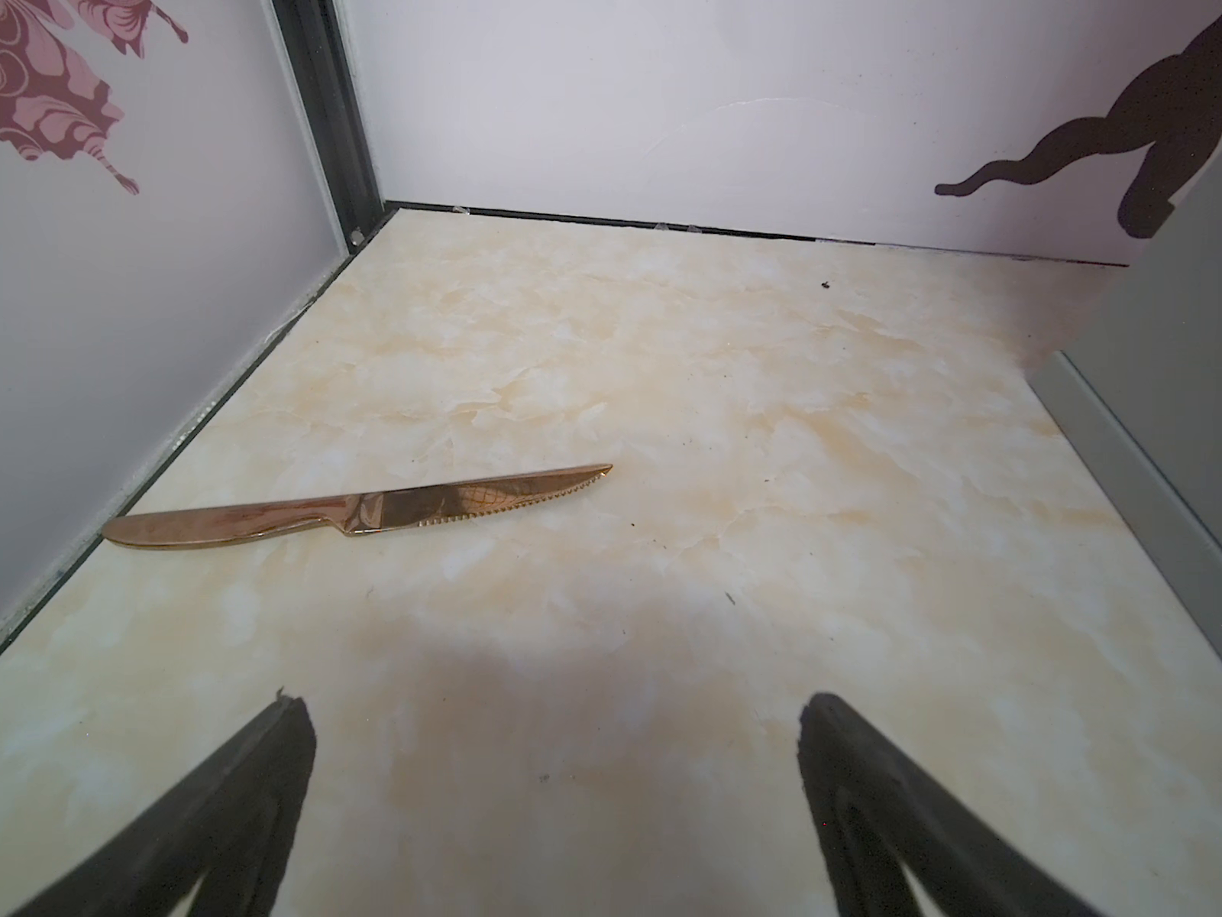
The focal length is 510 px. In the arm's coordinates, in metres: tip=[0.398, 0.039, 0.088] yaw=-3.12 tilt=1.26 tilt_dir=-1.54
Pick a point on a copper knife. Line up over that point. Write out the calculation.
Copper knife: pixel (363, 508)
Spot straight below the gripper: (551, 830)
Error right in the image ≈ -0.080 m
Error up in the image ≈ 0.108 m
Image right, in the arm's axes = (cos(yaw), sin(yaw)) = (cos(-3.12), sin(-3.12)) = (-1.000, -0.022)
Image up, in the arm's axes = (-sin(yaw), cos(yaw)) = (0.022, -1.000)
Move = error right × image right + error up × image up = -0.080 × (-1.000, -0.022) + 0.108 × (0.022, -1.000) = (0.082, -0.106) m
Target = tip + move = (0.398, 0.039) + (0.082, -0.106) = (0.480, -0.067) m
Length of the move = √(0.082² + (-0.106)²) = 0.134 m
Lined up already (within 0.02 m)? 0.134 ≥ 0.02, so no
